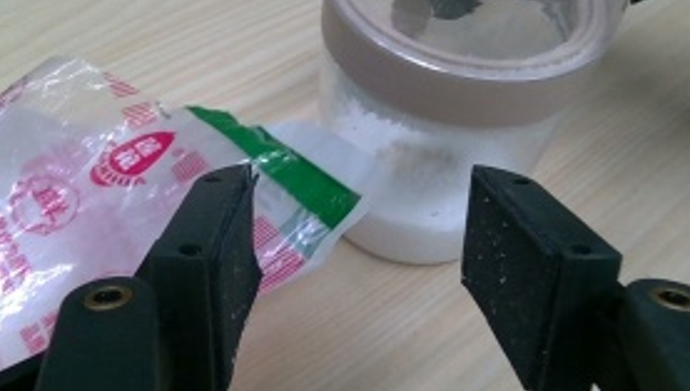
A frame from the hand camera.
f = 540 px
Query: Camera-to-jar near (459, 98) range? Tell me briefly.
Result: Approximately 14.3 cm.
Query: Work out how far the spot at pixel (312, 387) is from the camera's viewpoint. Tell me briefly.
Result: Looks like 17.2 cm.
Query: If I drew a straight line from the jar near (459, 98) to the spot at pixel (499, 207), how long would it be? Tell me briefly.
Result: Roughly 5.7 cm in a straight line.
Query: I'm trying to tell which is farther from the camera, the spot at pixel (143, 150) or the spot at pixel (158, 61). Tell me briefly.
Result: The spot at pixel (158, 61) is the more distant one.
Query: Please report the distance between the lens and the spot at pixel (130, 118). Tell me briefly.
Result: Around 18.5 cm.
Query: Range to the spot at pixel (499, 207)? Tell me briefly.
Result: It's 9.4 cm away.
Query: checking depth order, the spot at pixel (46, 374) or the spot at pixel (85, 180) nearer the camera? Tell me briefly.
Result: That's the spot at pixel (46, 374).
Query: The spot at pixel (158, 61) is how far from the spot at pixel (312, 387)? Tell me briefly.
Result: 17.1 cm or so.
